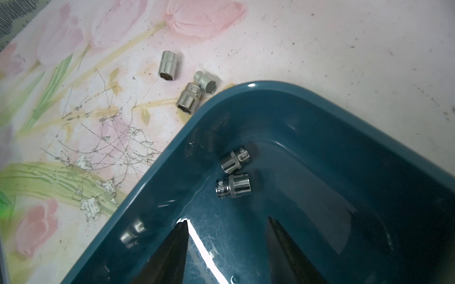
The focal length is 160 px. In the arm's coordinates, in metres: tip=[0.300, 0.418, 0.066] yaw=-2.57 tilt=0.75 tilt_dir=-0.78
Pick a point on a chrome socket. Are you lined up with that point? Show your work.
Chrome socket: pixel (234, 186)
Where the gripper would land if lowered vertically: (236, 216)
Offset right in the image: about 0.001 m
Offset up in the image: about 0.023 m
Image right, in the arm's axes = (cos(yaw), sin(yaw)) = (cos(-2.57), sin(-2.57)) = (-0.841, -0.541)
Image up, in the arm's axes = (-sin(yaw), cos(yaw)) = (0.541, -0.841)
Move = offset right * image right + offset up * image up = 0.001 * (-0.841, -0.541) + 0.023 * (0.541, -0.841) = (0.012, -0.020) m
Goal = tip + move = (0.300, 0.418) + (0.012, -0.020) = (0.312, 0.398) m
Distance to move = sqrt(0.012^2 + (-0.020)^2) = 0.023 m
Lined up (within 0.02 m)? 0.023 >= 0.02, so no
